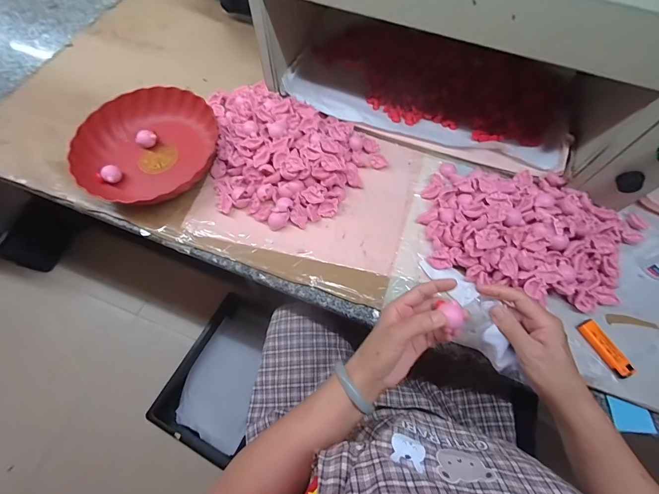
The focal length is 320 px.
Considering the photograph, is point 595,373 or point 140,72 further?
point 140,72

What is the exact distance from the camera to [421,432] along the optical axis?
33.2 cm

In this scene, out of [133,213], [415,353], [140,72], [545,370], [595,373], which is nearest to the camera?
[545,370]

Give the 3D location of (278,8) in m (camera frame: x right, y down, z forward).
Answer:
(-0.094, -0.439, 0.581)

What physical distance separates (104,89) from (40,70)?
16.5cm

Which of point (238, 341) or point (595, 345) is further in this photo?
point (238, 341)

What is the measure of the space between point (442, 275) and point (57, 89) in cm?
85.5

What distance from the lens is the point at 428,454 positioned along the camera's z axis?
0.303 m

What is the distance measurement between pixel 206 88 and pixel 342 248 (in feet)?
1.555

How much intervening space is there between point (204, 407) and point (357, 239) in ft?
3.020

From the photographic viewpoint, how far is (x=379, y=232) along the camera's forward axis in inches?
20.98

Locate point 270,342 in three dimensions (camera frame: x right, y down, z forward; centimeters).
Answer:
(-10.6, 17.2, 56.6)

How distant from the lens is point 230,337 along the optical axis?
3.878 feet

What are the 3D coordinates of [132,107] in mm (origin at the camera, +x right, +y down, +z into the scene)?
(-374, -265, 599)

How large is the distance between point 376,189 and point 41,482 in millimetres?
1795

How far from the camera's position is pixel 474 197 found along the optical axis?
1.727 ft

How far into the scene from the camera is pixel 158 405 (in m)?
1.025

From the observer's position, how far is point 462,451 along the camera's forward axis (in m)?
0.319

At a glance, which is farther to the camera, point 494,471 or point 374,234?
point 374,234

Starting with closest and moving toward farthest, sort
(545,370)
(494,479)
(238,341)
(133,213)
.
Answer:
(494,479), (545,370), (133,213), (238,341)

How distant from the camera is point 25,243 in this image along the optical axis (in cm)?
118.1

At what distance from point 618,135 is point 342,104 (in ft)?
1.443

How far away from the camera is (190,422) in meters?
1.053
